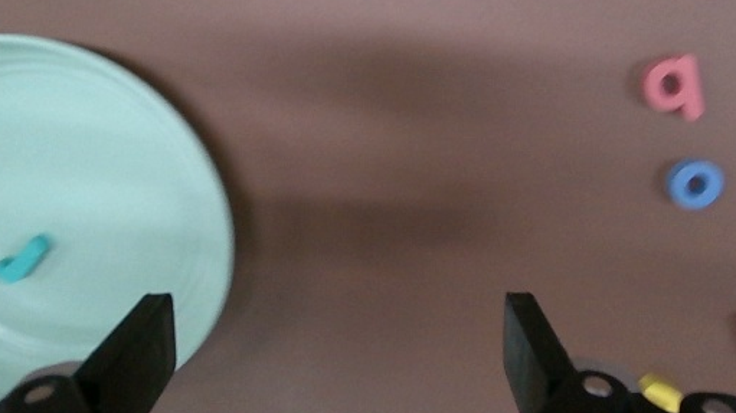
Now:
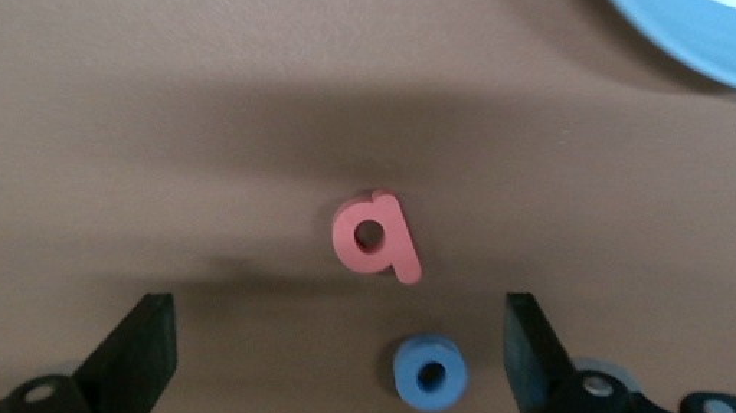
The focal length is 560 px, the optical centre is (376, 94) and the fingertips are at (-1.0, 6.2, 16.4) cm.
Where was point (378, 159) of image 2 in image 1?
[683, 31]
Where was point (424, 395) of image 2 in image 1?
[690, 196]
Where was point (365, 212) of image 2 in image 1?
[671, 67]
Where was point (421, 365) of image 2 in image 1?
[690, 177]
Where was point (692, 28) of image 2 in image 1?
out of view
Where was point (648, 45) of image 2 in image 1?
out of view
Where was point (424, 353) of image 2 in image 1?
[693, 168]
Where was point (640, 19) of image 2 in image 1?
out of view
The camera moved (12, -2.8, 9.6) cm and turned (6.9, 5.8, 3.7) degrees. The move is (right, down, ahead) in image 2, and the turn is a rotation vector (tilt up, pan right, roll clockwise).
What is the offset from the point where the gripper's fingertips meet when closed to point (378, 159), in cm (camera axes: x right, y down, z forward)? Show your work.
Match in image 1: (683, 31)
Lens distortion: small
With the camera's turn undone = (683, 31) rotated by (-6.9, -5.8, -3.7) degrees = (609, 83)
Parallax in x = 609 - 378 = 231 px
Pixels from centre = 609 - 376 = 233 px
Depth = (focal length * move right - pixels from centre * move ahead) / parallax = (560 * 12 - 233 * 9.6) / 231 = (6720 - 2236.8) / 231 = 4483.2 / 231 = 19.4 cm
Right of the camera = (x - centre x) * depth / focal length = (378 - 376) * 19.4 / 560 = 0.1 cm
Down from the camera = (y - centre y) * depth / focal length = (159 - 94) * 19.4 / 560 = 2.3 cm
From the fingertips = (right, down, depth) - fingertips = (0.1, 2.3, 19.4) - (-1.0, 6.2, 16.4) = (1.1, -3.9, 3.0) cm
Would closing now pinch that exact spot? no
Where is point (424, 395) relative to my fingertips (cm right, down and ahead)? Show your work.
Match in image 1: (690, 196)
Lens distortion: small
With the camera's turn undone = (690, 196) rotated by (-6.9, -5.8, -3.7) degrees = (634, 242)
Parallax in x = 634 - 424 = 210 px
Pixels from centre = 634 - 376 = 258 px
Depth = (focal length * move right - pixels from centre * move ahead) / parallax = (560 * 12 - 258 * 9.6) / 210 = (6720 - 2476.8) / 210 = 4243.2 / 210 = 20.2 cm
Right of the camera = (x - centre x) * depth / focal length = (424 - 376) * 20.2 / 560 = 1.7 cm
Down from the camera = (y - centre y) * depth / focal length = (395 - 94) * 20.2 / 560 = 10.9 cm
From the fingertips = (right, down, depth) - fingertips = (1.7, 10.9, 20.2) - (-1.0, 6.2, 16.4) = (2.7, 4.7, 3.8) cm
Would closing now pinch that exact spot? no
